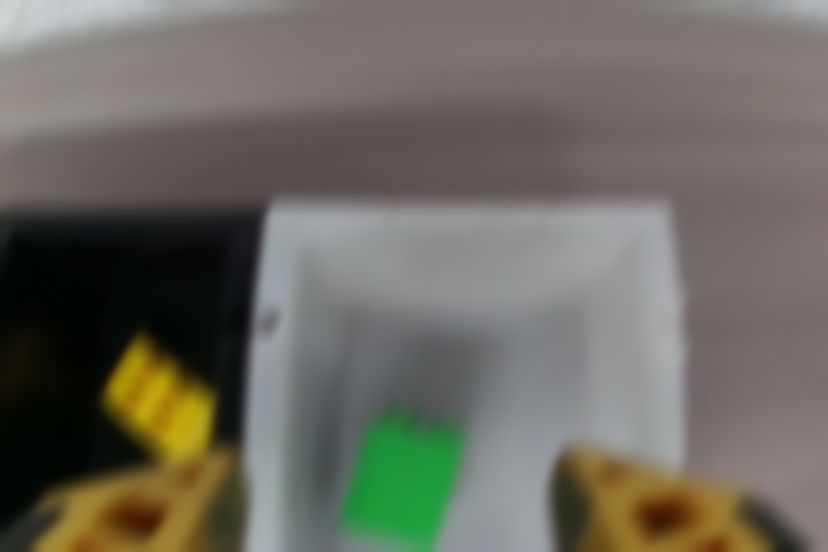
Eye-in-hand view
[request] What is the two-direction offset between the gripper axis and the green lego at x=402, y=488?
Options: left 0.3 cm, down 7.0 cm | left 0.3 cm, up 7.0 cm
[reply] left 0.3 cm, down 7.0 cm
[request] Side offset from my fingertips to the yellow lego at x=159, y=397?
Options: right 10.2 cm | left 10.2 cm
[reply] left 10.2 cm
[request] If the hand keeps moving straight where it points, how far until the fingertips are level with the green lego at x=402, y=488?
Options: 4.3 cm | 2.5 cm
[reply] 4.3 cm
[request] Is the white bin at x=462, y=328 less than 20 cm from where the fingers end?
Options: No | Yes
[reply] Yes
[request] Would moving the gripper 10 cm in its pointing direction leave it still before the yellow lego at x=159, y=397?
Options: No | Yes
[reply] No
